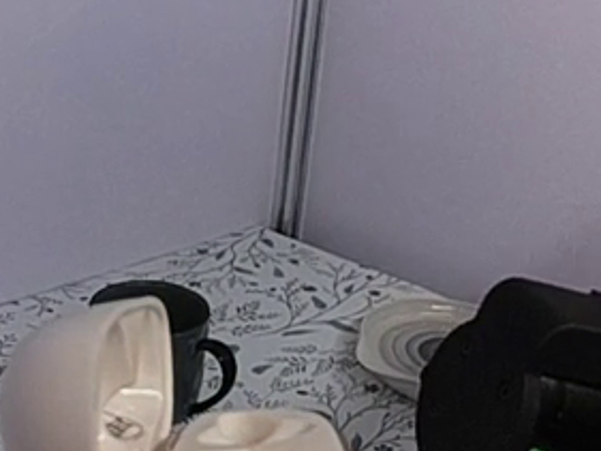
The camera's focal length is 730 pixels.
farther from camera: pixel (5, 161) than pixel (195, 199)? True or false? false
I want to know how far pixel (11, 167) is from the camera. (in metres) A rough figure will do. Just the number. 0.64
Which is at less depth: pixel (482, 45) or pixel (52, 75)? pixel (52, 75)
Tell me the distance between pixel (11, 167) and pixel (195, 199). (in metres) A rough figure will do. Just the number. 0.27
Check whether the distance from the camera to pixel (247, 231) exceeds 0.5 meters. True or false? true
